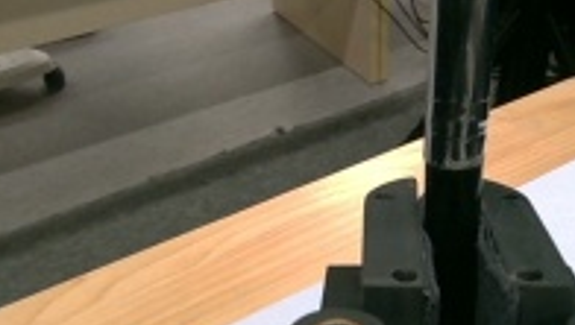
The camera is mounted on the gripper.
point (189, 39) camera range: 1.97 m
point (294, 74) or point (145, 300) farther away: point (294, 74)
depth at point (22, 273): 1.26 m
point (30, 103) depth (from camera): 1.72 m
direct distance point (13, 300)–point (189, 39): 1.00 m
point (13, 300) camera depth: 1.20 m
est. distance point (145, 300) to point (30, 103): 1.50 m
